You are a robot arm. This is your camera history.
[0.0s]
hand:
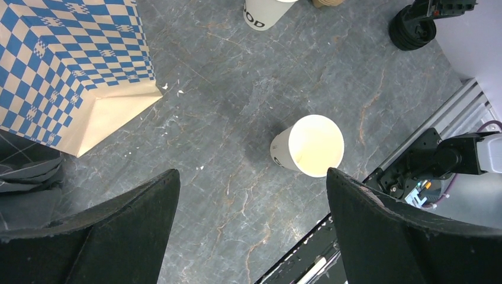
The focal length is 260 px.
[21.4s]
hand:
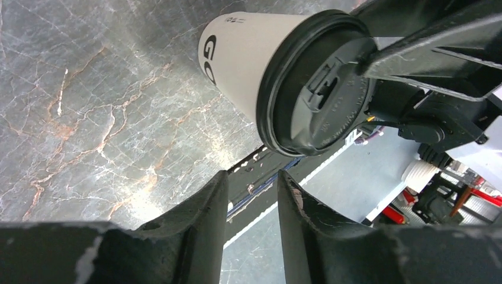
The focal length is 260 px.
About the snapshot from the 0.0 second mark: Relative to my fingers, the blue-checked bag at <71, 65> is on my left.
